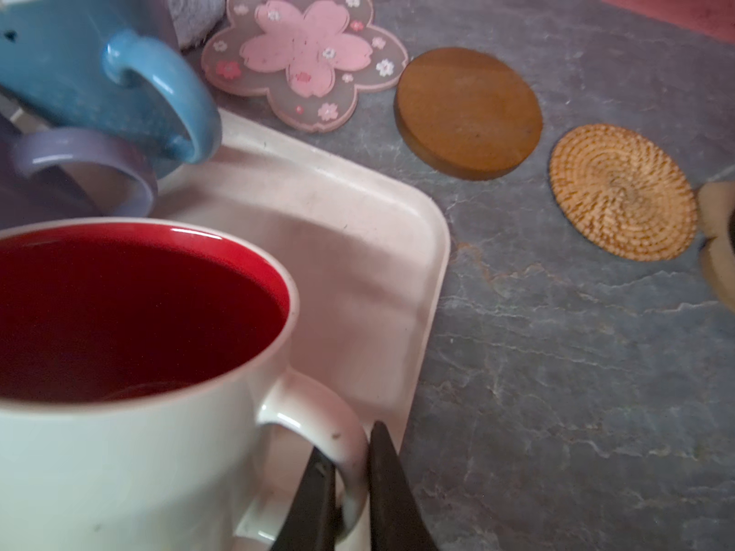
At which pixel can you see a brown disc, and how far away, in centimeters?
[467, 112], 22.9 centimeters

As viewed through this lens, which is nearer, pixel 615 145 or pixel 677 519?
pixel 677 519

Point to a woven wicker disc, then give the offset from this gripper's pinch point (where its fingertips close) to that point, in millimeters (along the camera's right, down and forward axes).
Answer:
(622, 191), offset (189, -106, 140)

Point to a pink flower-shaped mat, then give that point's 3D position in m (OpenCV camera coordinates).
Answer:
(302, 56), at (-0.051, -0.157, 0.232)

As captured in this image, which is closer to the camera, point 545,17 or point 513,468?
point 513,468

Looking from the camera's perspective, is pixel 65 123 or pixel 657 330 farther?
pixel 657 330

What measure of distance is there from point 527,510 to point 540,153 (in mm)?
218

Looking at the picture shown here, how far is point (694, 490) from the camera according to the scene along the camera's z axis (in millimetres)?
184

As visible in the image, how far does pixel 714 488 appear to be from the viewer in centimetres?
18.6

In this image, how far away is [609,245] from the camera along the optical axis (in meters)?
0.22

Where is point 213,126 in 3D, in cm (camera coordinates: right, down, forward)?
(-6.1, -5.5, 11.8)

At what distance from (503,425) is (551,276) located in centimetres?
9.5

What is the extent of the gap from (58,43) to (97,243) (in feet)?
0.23

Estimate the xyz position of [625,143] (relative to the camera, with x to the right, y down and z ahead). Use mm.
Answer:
(198, -95, 251)

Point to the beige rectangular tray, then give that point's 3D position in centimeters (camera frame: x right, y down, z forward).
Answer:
(341, 223), at (-1.7, -3.1, 19.5)

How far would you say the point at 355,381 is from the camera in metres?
0.17

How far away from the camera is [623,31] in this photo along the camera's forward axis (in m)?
0.30

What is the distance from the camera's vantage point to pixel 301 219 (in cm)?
19.1

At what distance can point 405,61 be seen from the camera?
0.807ft

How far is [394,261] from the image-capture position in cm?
19.3

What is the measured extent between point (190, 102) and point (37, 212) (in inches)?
3.42
